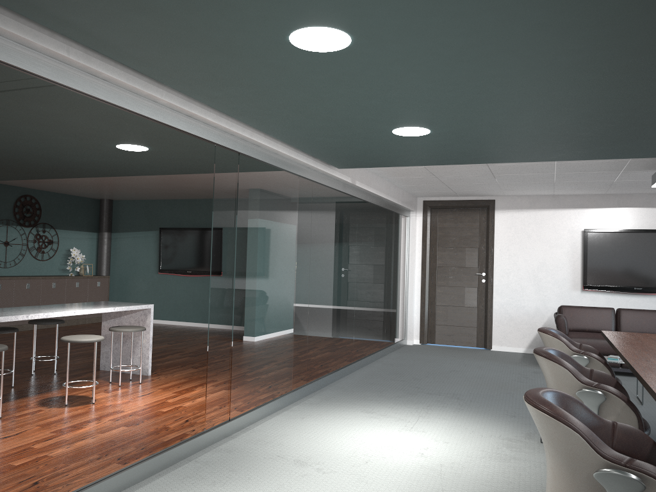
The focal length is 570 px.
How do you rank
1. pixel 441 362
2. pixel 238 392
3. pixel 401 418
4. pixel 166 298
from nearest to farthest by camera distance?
pixel 238 392 < pixel 401 418 < pixel 441 362 < pixel 166 298

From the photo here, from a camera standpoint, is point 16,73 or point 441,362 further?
point 441,362

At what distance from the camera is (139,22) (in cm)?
214

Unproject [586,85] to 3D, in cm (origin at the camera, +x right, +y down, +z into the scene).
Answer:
(123, -76, 270)

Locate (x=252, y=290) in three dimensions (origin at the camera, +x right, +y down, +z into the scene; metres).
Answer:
(-0.53, 0.32, 4.03)

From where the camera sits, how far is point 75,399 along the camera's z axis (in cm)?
457

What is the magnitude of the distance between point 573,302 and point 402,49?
20.8 ft

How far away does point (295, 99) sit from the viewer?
10.1 ft

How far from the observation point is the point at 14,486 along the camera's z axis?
2.81m

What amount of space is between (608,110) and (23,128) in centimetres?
377

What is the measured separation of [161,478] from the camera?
298cm

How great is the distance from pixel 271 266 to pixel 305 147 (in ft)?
3.09

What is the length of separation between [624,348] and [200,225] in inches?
305

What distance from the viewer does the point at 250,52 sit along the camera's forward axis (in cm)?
240

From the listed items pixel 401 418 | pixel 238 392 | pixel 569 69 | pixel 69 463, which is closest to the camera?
pixel 569 69

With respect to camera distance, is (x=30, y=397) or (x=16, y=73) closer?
(x=16, y=73)

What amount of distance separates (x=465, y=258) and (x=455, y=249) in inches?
7.5

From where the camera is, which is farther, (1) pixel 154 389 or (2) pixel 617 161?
(2) pixel 617 161

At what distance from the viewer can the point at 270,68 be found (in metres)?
2.59

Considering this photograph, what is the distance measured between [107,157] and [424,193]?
176 inches

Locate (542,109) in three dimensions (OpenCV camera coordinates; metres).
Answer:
(1.18, -0.75, 3.12)

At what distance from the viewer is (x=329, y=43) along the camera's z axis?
224 centimetres

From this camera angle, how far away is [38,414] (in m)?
4.11
